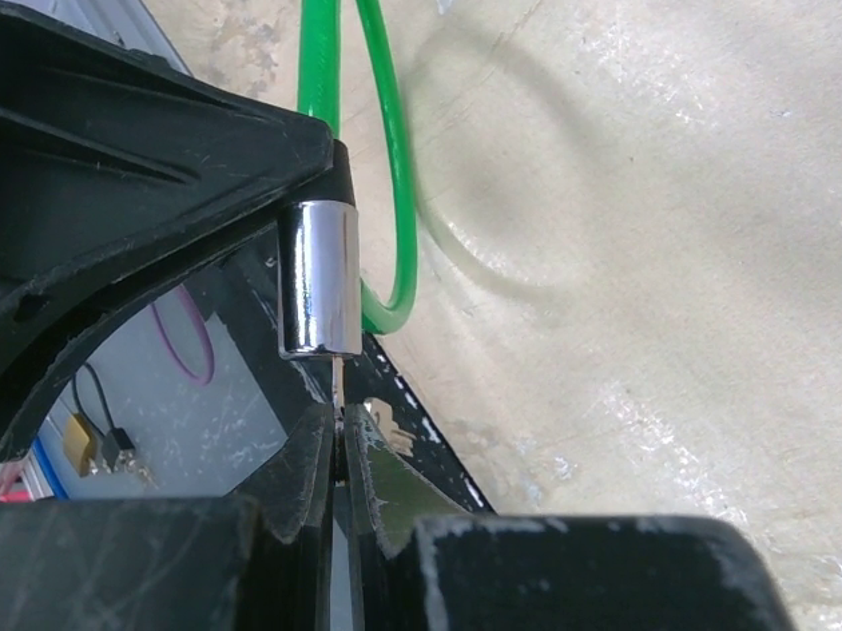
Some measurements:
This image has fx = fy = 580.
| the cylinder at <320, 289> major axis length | 3.8 cm |
